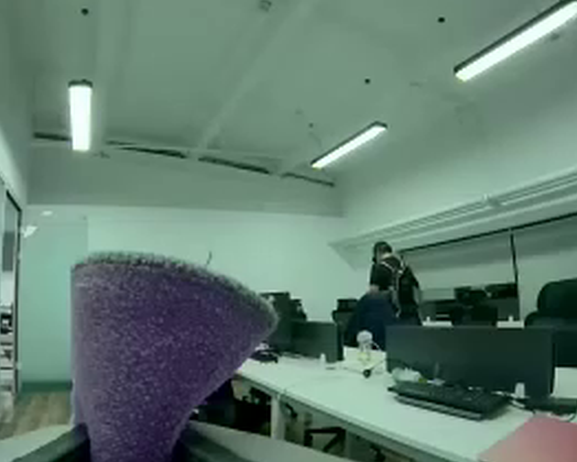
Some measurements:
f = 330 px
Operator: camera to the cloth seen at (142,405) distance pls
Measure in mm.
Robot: 73mm.
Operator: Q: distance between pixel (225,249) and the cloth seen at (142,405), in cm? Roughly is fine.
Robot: 486cm.
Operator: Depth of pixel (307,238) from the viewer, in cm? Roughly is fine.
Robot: 573cm.
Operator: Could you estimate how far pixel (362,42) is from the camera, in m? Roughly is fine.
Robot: 3.28m.
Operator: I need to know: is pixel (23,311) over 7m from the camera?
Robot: No.
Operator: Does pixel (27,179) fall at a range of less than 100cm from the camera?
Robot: No.
